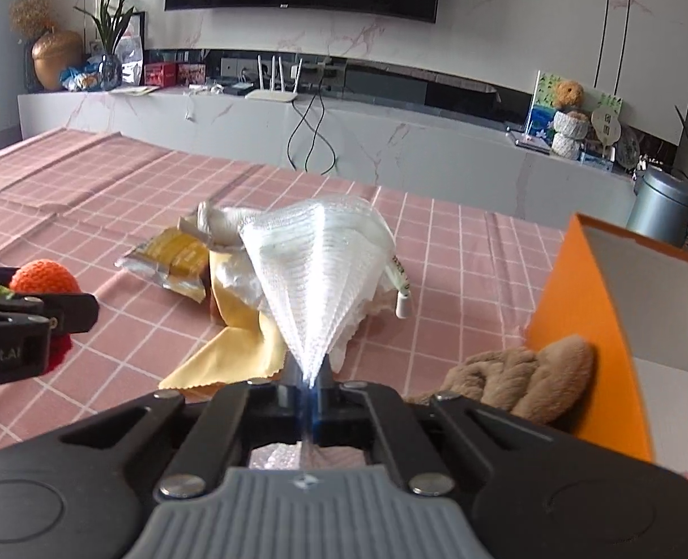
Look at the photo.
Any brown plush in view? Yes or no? yes
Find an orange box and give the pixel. (593, 301)
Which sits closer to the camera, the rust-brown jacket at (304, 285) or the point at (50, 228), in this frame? I can't answer that: there isn't a rust-brown jacket in the photo.
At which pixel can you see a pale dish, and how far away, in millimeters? I can't spot any pale dish.
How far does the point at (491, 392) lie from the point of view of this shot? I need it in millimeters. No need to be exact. 217mm
